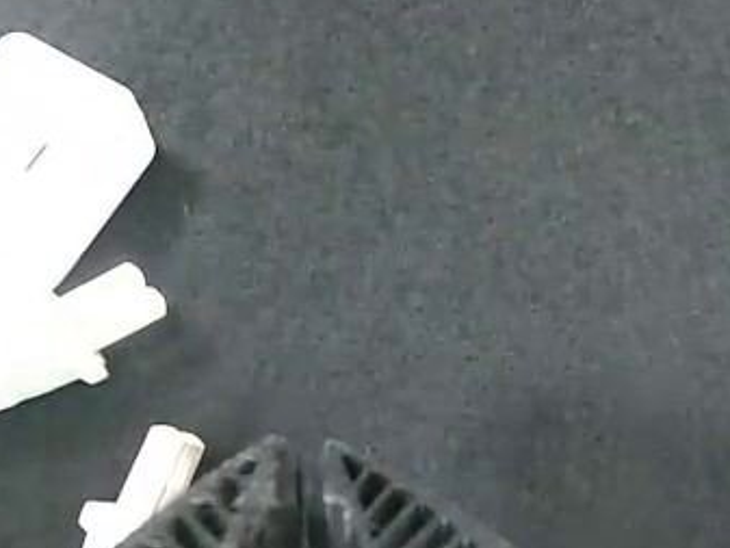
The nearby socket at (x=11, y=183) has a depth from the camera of 170 mm.
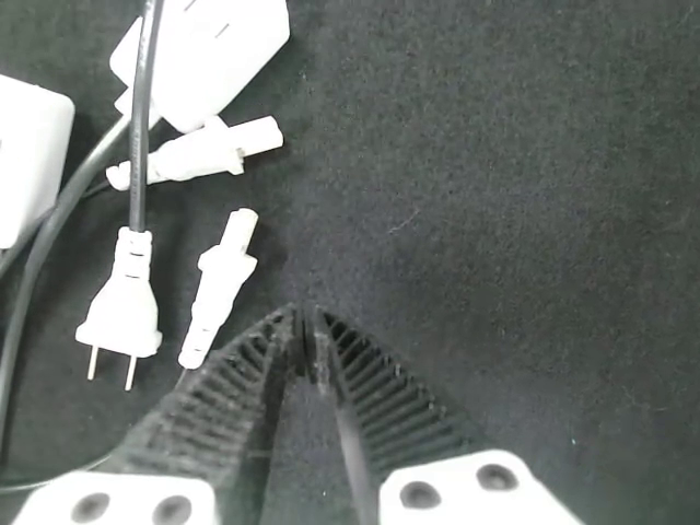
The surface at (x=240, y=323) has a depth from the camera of 164 mm.
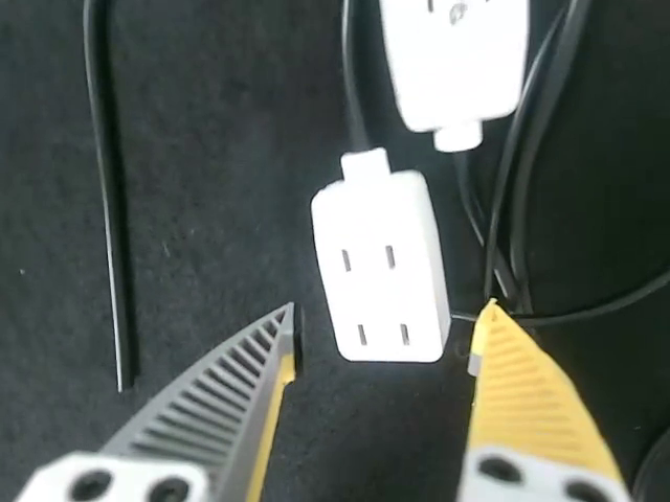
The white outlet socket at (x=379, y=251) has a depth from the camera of 121 mm.
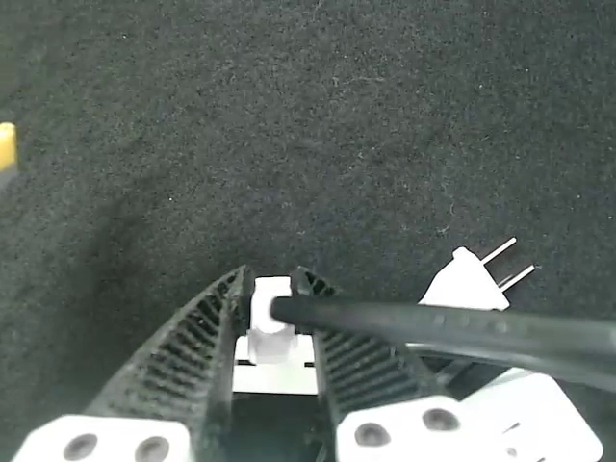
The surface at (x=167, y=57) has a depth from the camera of 180 mm.
